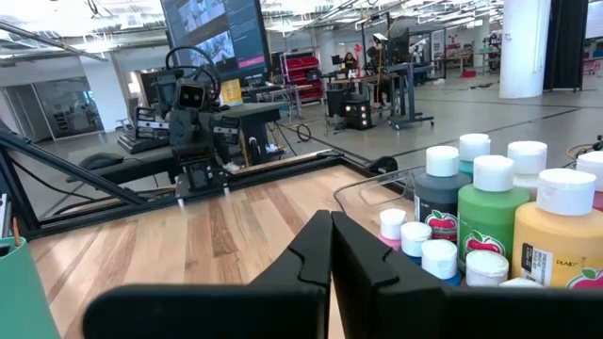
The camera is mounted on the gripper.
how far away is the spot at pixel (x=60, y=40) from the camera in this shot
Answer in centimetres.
520.3 cm
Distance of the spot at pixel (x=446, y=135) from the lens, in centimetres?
414.1 cm
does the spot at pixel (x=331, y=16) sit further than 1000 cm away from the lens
No
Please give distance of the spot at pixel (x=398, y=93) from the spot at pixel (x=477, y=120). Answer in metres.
1.284 m
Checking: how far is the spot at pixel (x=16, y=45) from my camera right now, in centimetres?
495.7 cm
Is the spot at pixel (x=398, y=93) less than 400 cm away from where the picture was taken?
No
